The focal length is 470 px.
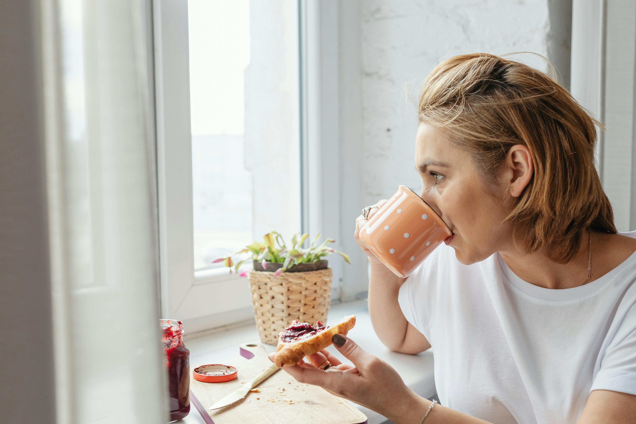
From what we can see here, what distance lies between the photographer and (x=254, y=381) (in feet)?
2.95

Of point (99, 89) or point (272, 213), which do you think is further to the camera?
point (272, 213)

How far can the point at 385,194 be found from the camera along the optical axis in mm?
1621

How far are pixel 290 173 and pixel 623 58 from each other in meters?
0.99

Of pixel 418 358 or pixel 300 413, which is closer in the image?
pixel 300 413

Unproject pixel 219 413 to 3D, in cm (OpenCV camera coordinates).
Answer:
(-17, 34, 80)

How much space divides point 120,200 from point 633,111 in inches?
52.8

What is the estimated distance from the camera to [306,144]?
1547 mm

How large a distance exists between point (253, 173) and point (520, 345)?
2.85ft

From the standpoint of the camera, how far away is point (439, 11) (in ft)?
4.79

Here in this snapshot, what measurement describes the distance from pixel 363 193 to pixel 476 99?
34.4 inches

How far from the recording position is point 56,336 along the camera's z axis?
1.29 ft

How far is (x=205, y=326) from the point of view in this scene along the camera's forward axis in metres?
1.33

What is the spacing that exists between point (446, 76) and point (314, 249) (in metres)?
0.53

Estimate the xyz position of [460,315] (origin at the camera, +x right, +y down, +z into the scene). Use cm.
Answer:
(31, 22, 101)

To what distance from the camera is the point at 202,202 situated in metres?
1.31

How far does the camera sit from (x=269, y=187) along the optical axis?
4.89 ft

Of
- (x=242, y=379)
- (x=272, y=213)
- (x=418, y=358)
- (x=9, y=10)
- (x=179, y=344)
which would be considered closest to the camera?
(x=9, y=10)

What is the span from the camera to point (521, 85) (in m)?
0.81

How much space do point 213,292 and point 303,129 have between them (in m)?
0.59

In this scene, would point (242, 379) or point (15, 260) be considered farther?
point (242, 379)

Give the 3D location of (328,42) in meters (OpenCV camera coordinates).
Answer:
(0.03, -0.55, 1.53)

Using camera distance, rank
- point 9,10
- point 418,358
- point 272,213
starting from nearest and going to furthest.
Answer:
point 9,10 < point 418,358 < point 272,213
